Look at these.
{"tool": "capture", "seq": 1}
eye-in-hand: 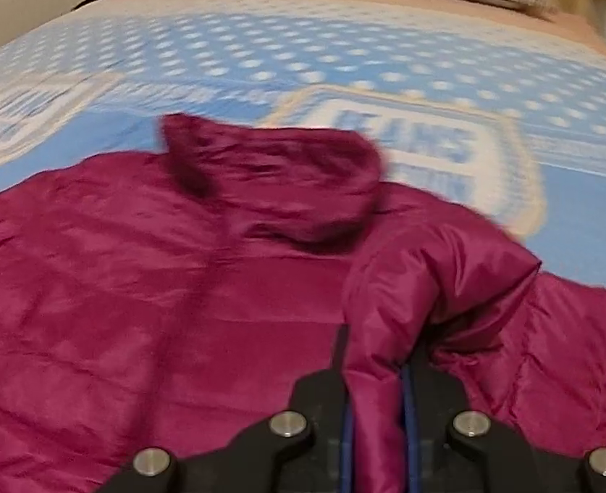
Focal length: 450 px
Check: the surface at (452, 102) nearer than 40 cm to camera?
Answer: no
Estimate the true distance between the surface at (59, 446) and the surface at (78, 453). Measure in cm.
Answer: 1.3 cm
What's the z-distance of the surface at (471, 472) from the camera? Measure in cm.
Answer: 6.2 cm
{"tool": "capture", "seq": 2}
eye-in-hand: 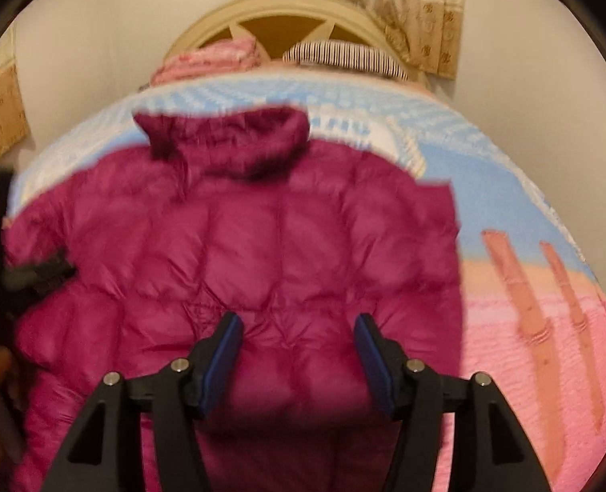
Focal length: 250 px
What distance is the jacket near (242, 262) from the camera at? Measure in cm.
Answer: 13.5 cm
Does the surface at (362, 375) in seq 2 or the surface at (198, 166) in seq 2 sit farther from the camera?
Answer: the surface at (198, 166) in seq 2
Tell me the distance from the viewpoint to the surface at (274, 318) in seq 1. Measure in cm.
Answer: 27.6 cm
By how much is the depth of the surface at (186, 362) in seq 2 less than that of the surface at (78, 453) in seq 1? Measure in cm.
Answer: 13.7 cm
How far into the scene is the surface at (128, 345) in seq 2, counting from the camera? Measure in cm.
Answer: 9.8 cm
